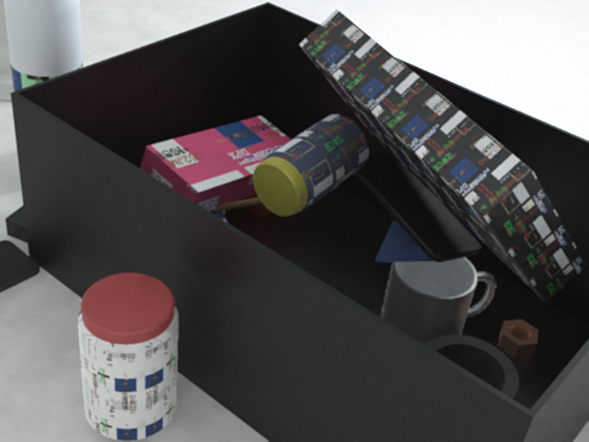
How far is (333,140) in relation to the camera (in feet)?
2.794

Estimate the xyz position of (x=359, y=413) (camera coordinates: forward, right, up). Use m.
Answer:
(0.703, 0.054, -0.161)

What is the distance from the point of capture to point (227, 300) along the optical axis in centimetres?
76.1

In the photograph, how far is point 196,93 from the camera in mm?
1086

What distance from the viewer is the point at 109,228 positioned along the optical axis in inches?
33.28

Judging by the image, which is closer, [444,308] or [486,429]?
[486,429]

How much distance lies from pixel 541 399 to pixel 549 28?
129.7 cm

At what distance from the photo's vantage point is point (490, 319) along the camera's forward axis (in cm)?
98.4

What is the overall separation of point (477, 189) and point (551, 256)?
0.131 metres

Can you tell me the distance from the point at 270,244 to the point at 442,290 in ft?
0.743

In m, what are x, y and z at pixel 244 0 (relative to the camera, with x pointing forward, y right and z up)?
(1.684, -0.101, 0.442)

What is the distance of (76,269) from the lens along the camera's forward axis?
0.926 m

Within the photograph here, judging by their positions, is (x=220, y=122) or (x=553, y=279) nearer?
(x=553, y=279)

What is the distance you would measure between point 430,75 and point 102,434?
0.547 meters

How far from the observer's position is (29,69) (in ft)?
3.366

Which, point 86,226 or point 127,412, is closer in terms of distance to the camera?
point 127,412

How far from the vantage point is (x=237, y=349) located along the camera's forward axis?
2.568 feet
